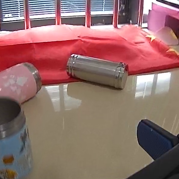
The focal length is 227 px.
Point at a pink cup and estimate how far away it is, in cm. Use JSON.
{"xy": [14, 83], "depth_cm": 45.7}
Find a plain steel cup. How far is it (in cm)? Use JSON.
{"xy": [97, 70], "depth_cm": 55.3}
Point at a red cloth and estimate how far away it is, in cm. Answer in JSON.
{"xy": [97, 48], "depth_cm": 73.3}
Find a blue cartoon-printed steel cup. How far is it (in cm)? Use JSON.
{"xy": [6, 136], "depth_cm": 26.3}
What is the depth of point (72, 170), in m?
0.33
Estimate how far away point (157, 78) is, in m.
0.59
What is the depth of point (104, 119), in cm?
44.8
